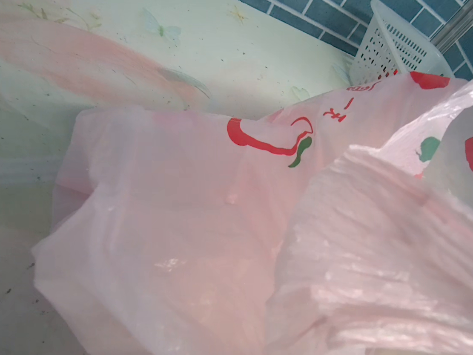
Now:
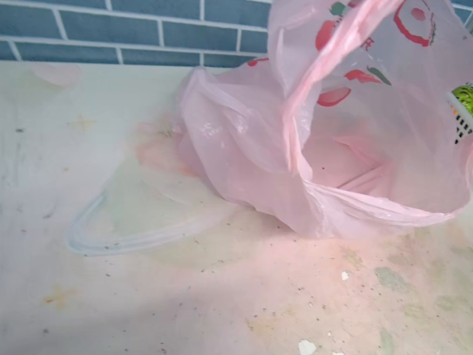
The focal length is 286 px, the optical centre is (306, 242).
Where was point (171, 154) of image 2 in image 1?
[41, 48]
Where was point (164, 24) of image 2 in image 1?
out of view
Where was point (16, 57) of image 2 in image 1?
out of view
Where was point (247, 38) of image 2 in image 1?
out of view
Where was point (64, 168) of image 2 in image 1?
out of view
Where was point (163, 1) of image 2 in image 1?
out of view
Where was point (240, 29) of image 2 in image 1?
out of view
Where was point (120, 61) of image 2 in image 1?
out of view
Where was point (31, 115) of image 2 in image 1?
out of view
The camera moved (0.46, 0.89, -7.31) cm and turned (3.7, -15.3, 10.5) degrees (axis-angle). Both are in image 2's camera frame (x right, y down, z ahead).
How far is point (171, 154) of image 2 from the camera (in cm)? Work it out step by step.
In image 1: (41, 48)
Lens distortion: small, but non-square pixels can throw off triangulation
Estimated depth ≈ 36.9 cm
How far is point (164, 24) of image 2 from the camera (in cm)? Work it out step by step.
In image 1: out of view, so can't triangulate
Estimated depth ≈ 43.5 cm
